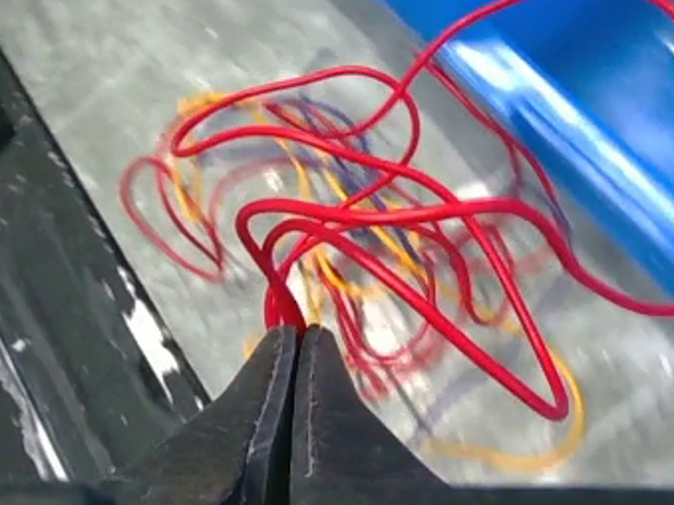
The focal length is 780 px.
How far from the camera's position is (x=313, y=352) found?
0.126 meters

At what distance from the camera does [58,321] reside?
1.018 ft

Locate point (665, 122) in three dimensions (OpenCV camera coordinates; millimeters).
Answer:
(99, -40, 237)

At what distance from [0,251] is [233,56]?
0.129 meters

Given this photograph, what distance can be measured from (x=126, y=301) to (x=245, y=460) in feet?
0.749

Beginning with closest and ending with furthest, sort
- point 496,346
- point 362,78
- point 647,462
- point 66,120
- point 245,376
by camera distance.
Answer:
point 245,376
point 647,462
point 496,346
point 362,78
point 66,120

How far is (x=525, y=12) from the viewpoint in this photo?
0.731 ft

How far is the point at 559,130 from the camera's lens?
19.7 centimetres

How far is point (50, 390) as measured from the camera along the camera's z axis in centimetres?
30.4

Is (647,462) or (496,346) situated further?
(496,346)

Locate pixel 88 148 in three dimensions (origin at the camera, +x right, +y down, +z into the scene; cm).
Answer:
(-10.3, -4.3, 32.2)

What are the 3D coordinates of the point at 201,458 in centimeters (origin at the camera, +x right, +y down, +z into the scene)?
(-1.5, 2.2, 8.5)

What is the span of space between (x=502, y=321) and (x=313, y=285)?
66mm

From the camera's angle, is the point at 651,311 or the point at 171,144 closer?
the point at 651,311

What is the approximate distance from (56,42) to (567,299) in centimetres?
24.2

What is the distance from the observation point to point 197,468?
3.19 inches

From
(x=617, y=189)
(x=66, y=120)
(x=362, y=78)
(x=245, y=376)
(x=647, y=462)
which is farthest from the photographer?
(x=66, y=120)

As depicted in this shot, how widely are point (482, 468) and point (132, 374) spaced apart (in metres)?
0.134

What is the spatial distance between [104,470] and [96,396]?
0.028m

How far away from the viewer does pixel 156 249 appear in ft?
0.986

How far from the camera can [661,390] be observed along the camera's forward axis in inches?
8.91

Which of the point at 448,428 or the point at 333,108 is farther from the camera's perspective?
the point at 333,108

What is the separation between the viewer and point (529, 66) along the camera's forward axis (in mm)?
202
